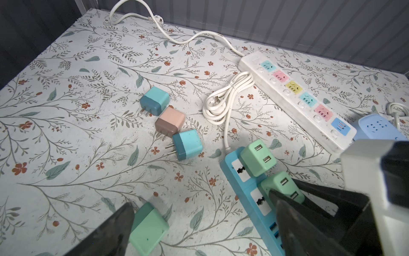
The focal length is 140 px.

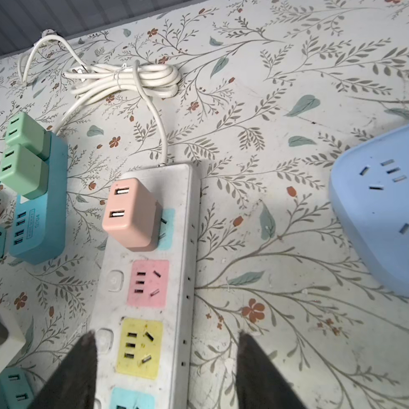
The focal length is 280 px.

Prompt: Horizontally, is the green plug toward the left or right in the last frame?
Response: left

